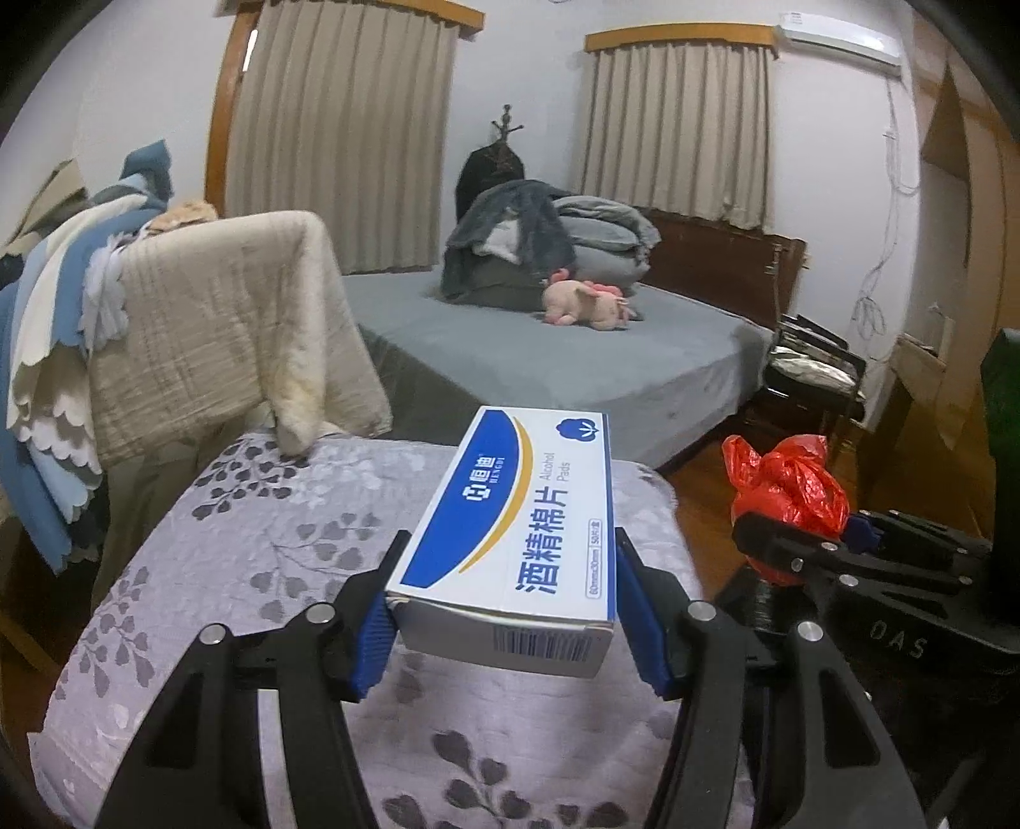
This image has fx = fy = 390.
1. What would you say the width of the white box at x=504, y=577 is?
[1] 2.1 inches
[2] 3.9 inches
[1] 2.1 inches
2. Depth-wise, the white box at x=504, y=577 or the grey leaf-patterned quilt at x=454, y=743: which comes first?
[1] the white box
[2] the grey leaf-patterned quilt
[1] the white box
